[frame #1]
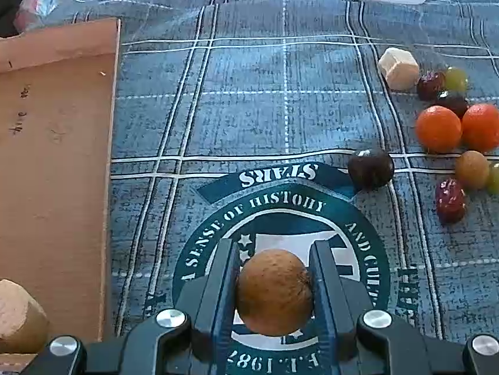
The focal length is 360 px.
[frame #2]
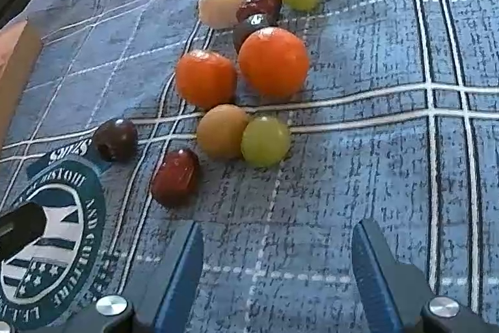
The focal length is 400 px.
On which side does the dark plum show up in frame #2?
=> left
